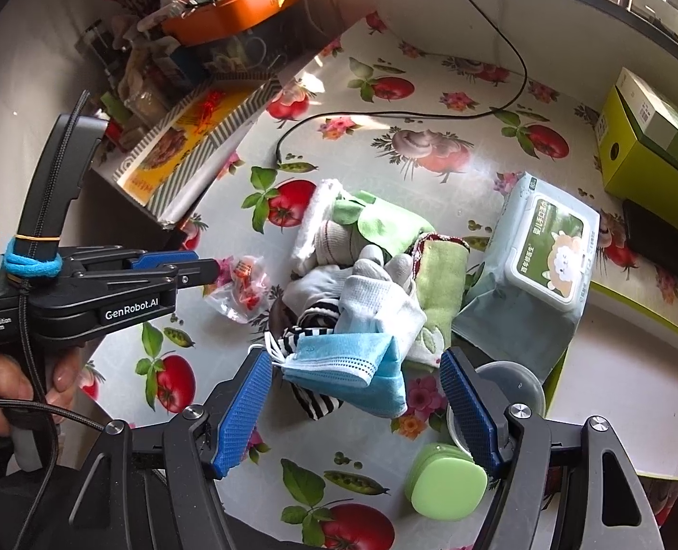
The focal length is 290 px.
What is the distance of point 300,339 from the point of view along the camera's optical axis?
208 mm

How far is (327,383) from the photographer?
0.534ft

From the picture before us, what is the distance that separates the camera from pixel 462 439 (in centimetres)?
15.6

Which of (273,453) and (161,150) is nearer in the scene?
(273,453)

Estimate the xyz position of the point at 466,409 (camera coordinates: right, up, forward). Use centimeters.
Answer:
(4.4, -4.7, 8.8)

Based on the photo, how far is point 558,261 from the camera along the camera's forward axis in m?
0.174

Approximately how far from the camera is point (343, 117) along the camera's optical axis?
377 millimetres

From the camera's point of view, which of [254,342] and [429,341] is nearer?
[429,341]

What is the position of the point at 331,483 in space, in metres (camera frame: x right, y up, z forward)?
(-0.009, -0.183, 0.210)

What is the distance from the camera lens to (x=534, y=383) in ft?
0.507

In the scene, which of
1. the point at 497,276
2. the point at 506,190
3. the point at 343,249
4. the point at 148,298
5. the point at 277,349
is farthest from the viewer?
the point at 506,190

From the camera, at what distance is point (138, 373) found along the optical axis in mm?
295

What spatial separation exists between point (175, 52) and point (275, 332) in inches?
24.19

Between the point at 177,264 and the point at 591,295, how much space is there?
0.346 m

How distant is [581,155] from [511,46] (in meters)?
0.214

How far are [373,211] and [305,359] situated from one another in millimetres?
128

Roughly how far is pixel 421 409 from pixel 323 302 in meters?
0.122

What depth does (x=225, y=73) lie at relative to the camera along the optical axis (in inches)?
19.52

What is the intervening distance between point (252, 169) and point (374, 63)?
11.08 inches

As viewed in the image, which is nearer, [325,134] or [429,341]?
[429,341]

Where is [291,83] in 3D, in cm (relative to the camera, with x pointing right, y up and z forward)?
(-7.5, 28.9, 37.1)

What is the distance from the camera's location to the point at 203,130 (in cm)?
45.9

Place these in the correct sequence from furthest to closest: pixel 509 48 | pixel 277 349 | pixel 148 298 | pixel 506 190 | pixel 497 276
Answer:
pixel 509 48 > pixel 506 190 > pixel 277 349 > pixel 497 276 > pixel 148 298
